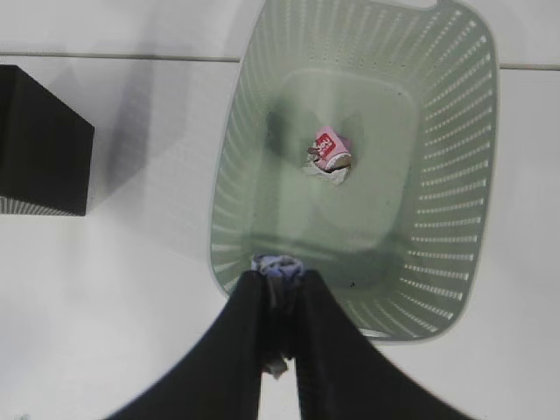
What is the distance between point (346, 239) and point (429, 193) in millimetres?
69

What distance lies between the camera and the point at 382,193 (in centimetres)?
33.5

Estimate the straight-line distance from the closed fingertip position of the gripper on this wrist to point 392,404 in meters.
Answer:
0.062

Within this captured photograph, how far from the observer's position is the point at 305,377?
94mm

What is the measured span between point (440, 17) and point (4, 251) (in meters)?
0.348

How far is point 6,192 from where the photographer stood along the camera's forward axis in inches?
9.01

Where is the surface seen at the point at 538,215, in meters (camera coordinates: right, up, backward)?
(0.199, -0.017, -0.335)

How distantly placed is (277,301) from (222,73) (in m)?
0.274

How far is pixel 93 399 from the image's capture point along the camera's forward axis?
305 millimetres

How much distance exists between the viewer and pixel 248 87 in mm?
283

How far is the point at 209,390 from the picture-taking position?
67 millimetres

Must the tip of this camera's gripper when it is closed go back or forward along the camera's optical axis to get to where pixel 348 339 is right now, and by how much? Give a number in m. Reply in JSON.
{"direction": "back", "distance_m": 0.038}

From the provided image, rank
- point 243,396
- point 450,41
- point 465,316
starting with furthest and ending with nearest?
point 465,316, point 450,41, point 243,396

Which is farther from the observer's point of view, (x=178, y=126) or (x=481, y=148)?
(x=178, y=126)

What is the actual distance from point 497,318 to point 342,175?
6.18 inches

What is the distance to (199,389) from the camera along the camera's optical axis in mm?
67

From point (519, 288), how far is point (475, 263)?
0.120m

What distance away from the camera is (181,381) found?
2.74 inches

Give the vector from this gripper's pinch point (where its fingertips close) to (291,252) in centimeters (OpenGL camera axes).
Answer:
(0.9, -1.9, -20.4)

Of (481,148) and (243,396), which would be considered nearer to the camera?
(243,396)

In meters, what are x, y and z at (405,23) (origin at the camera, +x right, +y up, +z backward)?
(0.085, 0.117, -0.296)

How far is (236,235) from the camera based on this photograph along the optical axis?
1.019 ft

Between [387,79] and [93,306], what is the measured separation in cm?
28.5

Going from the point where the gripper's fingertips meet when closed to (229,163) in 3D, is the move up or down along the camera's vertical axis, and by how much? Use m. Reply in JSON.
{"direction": "up", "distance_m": 0.045}

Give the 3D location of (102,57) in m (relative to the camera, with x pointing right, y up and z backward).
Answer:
(-0.144, 0.109, -0.347)

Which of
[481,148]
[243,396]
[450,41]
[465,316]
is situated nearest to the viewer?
[243,396]

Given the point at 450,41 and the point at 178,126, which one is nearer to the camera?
the point at 450,41
